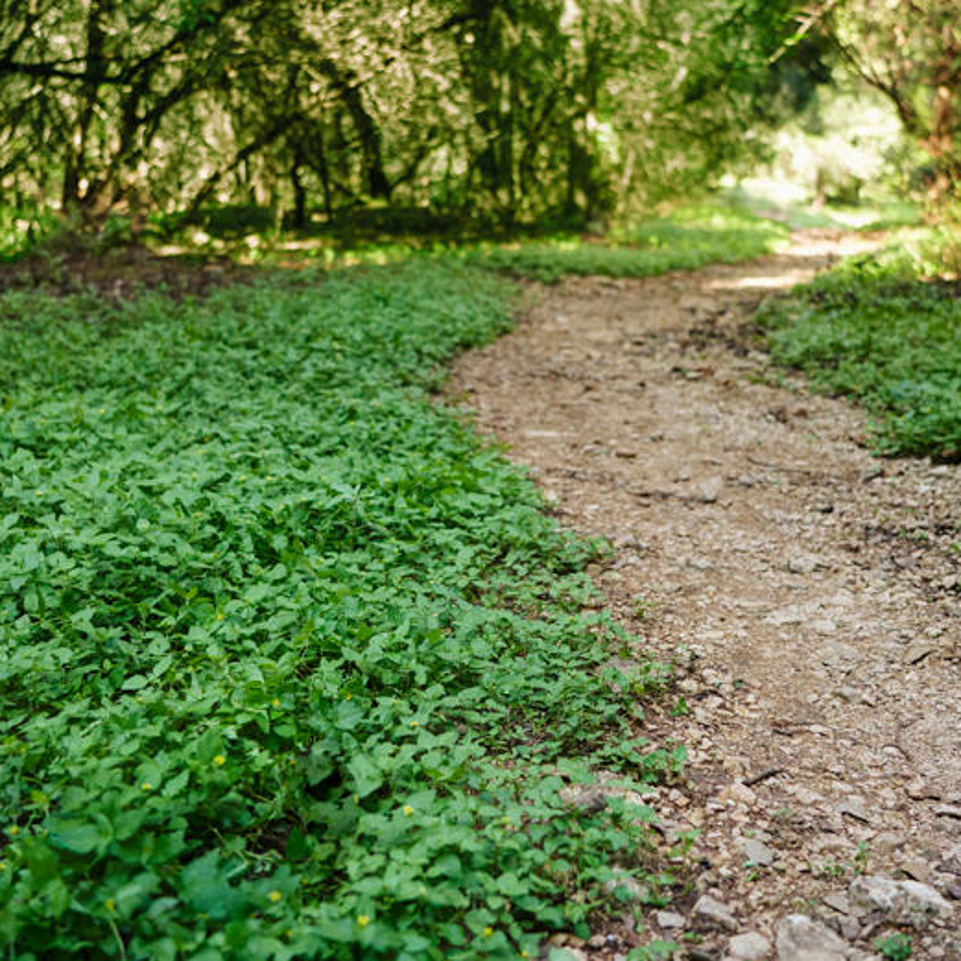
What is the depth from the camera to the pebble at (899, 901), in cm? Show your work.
Edge pixels: (849, 895), (951, 908)
True size across the line of sight: about 28.9 cm
Apparent size = sqrt((951 - 849)^2 + (908 - 895)^2) = 103 px
Focal length: about 970 px
Distance from the camera = focal length * true size / apparent size = 970 * 28.9 / 103 = 272.2 cm
